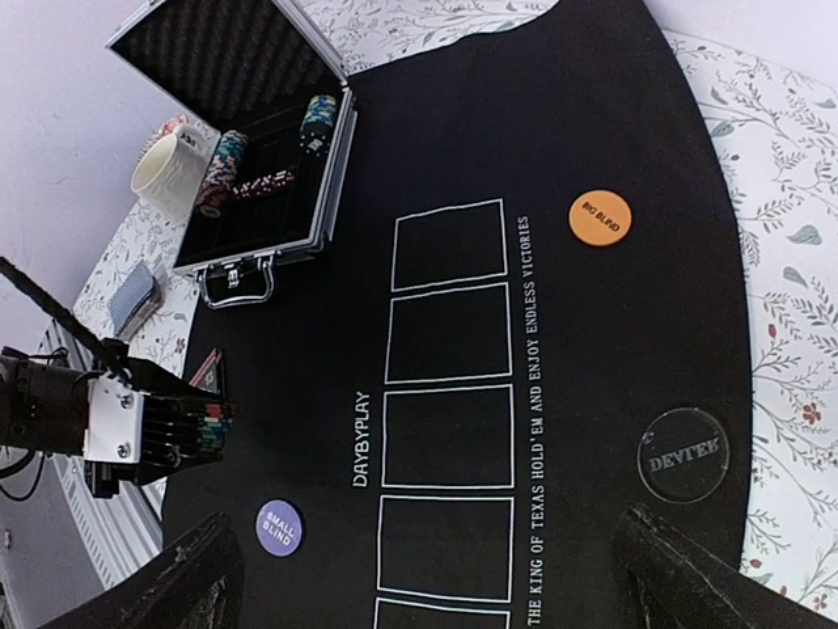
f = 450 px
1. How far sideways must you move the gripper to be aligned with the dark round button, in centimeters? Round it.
With respect to the gripper tips, the lateral displacement of the dark round button is 16 cm right.
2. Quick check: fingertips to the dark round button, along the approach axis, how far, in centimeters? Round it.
Projected onto the approach axis, the distance from the fingertips to the dark round button comes to 11 cm.
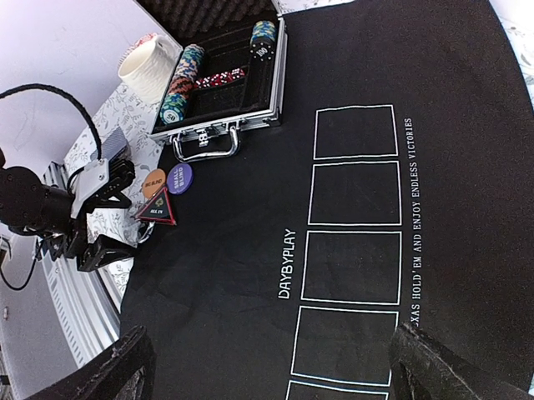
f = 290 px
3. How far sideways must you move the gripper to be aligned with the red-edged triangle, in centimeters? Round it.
With respect to the gripper tips, the lateral displacement of the red-edged triangle is 15 cm left.
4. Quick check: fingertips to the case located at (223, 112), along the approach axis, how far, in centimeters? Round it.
Projected onto the approach axis, the distance from the fingertips to the case comes to 30 cm.
